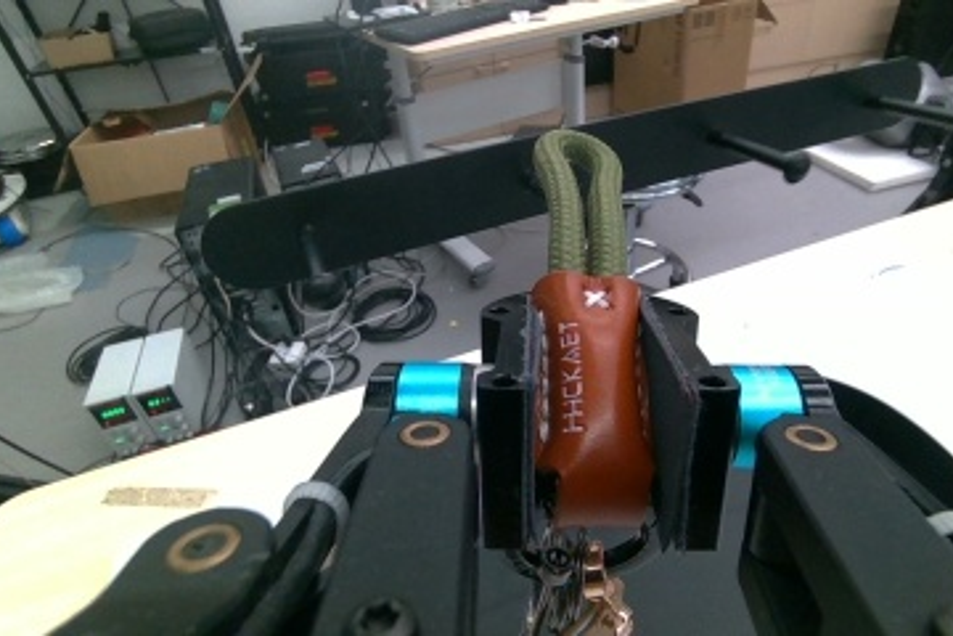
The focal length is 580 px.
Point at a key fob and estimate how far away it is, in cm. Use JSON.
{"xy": [591, 398], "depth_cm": 8.8}
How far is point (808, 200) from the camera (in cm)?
199.6
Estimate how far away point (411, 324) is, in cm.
155.1
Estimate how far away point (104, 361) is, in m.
1.300
